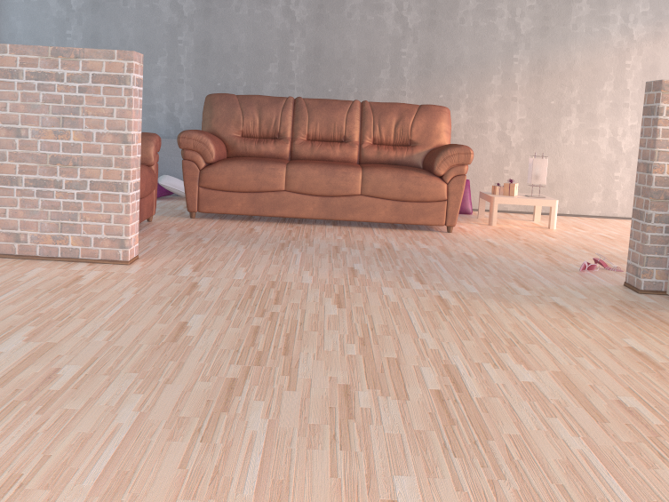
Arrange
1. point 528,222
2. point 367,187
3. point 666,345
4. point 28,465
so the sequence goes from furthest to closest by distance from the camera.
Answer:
point 528,222 > point 367,187 > point 666,345 > point 28,465

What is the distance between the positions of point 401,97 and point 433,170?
1820 millimetres

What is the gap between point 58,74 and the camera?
3.78 meters

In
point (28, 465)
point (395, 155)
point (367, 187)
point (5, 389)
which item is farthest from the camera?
point (395, 155)

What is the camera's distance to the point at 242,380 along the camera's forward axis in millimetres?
2315

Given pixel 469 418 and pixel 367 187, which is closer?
pixel 469 418

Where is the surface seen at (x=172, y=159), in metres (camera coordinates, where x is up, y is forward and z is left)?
(0.86, 7.31, 1.51)

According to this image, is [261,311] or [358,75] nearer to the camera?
[261,311]

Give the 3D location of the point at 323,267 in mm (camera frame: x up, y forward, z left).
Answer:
(-89, 4175, 57)

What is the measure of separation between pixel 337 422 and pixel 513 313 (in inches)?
61.2

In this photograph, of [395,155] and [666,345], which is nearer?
[666,345]

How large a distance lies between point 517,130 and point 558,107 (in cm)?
44

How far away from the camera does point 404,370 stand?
2503mm

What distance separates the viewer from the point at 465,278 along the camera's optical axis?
4.11 meters

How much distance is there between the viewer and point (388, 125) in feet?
21.1

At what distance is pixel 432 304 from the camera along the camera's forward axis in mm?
3466

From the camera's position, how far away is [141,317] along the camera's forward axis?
2.95 m

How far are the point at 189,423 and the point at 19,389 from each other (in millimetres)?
517

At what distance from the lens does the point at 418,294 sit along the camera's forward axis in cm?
365

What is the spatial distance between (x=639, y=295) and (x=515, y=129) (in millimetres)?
3792

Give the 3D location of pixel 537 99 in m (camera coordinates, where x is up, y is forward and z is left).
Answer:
(1.43, 7.43, -1.91)

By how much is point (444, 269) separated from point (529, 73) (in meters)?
3.73

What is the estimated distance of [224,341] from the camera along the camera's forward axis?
2702mm
